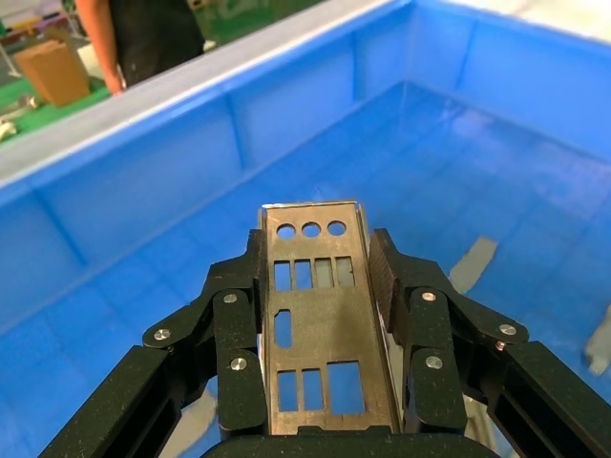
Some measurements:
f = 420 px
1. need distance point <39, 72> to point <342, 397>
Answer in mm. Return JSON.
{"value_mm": 2150}
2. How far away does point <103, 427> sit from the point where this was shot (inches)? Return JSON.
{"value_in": 3.0}
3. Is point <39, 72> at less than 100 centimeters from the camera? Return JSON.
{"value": false}
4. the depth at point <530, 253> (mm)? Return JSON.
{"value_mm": 246}
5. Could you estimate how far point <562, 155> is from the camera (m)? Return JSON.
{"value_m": 0.304}
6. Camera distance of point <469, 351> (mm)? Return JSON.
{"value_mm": 112}
